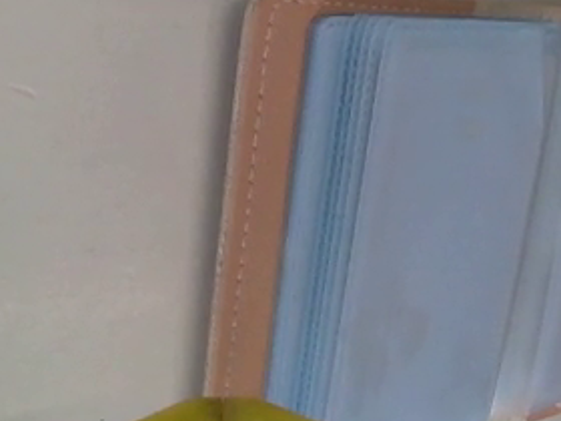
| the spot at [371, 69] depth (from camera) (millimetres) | 135 |
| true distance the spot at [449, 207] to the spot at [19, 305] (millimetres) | 82 |
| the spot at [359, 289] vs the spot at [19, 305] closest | spot at [19, 305] |
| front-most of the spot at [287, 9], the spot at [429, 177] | spot at [287, 9] |
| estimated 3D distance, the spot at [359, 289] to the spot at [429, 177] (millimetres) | 24 |
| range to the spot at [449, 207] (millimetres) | 155 |
